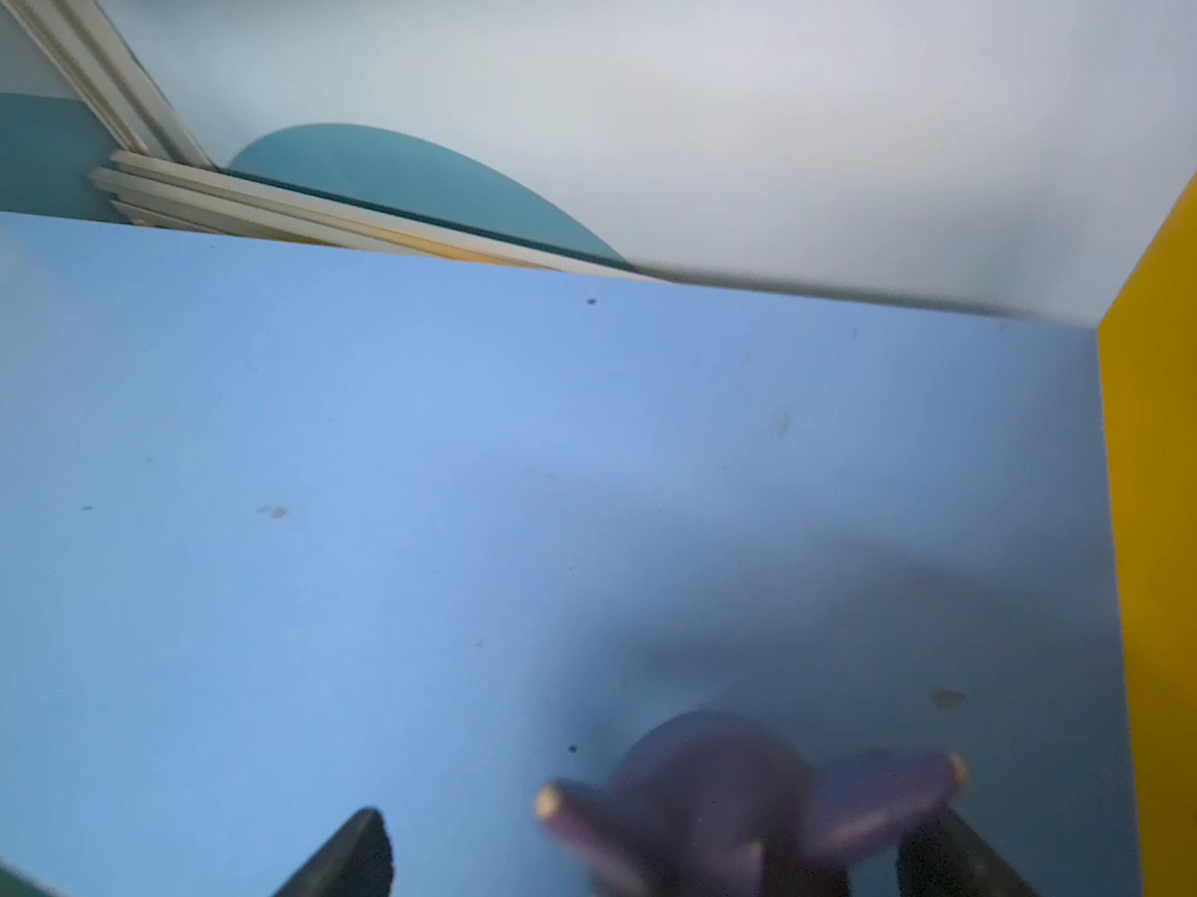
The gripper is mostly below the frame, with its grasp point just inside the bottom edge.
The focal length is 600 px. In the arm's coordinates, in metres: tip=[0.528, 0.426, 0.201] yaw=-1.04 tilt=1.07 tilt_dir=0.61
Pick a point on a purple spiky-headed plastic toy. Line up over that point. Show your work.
Purple spiky-headed plastic toy: at (770, 832)
Where the gripper would land: (629, 847)
Gap right in the image: about 0.020 m
Gap up in the image: about -0.001 m
Image right, in the arm's axes = (cos(yaw), sin(yaw)) = (cos(-1.04), sin(-1.04)) = (0.506, -0.862)
Image up, in the arm's axes = (-sin(yaw), cos(yaw)) = (0.862, 0.506)
Move = gap right * image right + gap up * image up = 0.020 * (0.506, -0.862) + (-0.001) * (0.862, 0.506) = (0.009, -0.018) m
New position = tip + move = (0.528, 0.426) + (0.009, -0.018) = (0.537, 0.408) m
Distance to move = sqrt(0.009^2 + (-0.018)^2) = 0.02012 m
Lined up already (within 0.02 m)? 0.02012 >= 0.02, so no
